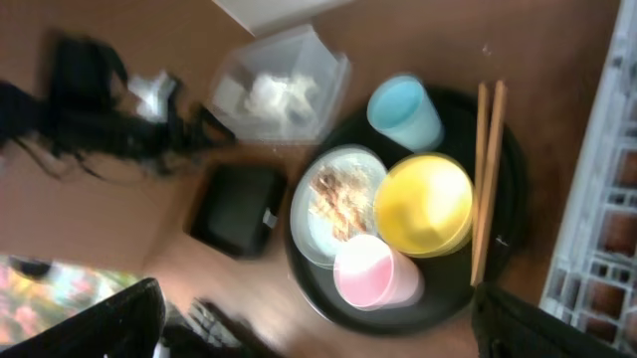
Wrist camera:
Query: Measure how much further back point (44, 47) is relative to point (343, 220).
Result: 0.201 metres
Query: Can you see the pink cup? Reply YES or NO.
Result: YES
Query: Where in the image do you see the chopsticks, and how far from the camera (in m)?
Result: (486, 179), 0.362 metres
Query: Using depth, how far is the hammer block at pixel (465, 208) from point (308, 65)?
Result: I can't tell, because I don't see any hammer block.
Query: Point (413, 217) is how far from the camera?
Result: 0.417 metres
